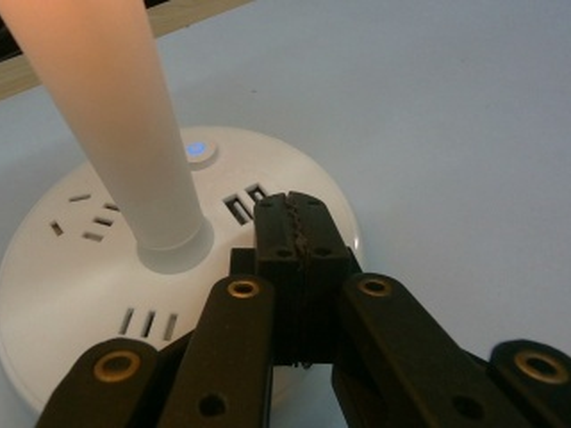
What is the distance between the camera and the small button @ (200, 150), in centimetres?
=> It's roughly 14.0 cm from the lens.
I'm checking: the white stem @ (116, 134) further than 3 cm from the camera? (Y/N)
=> Y
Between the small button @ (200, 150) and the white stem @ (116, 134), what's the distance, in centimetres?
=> I get 6.7 cm.
